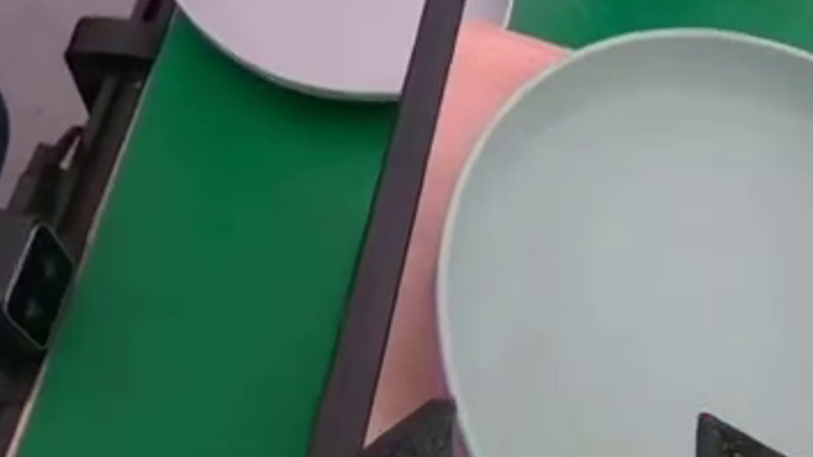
Prompt: Does the extended centerline of the gripper come within 50 mm of the mint green plate at 738,251?
Response: No.

Prompt: How far ahead of your fingertips is the mint green plate at 738,251, counting only the way the gripper faces? Roughly is fine.
Response: Close to 129 mm.

